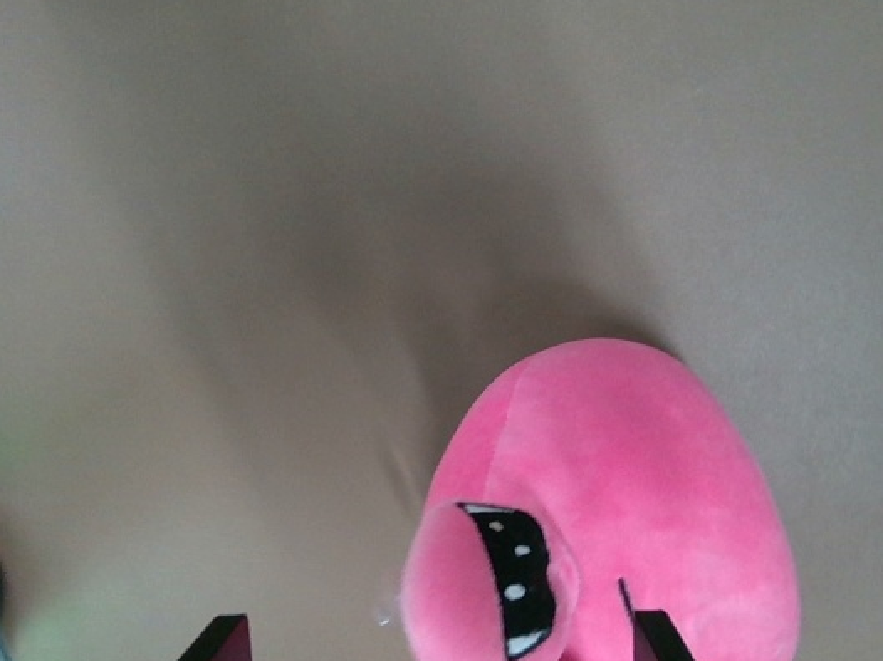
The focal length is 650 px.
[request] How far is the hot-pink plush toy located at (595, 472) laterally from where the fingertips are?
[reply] Right: 0.050 m.
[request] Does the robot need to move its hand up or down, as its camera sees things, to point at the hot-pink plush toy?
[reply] Up.
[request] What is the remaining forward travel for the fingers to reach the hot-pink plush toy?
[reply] Around 0.067 m.
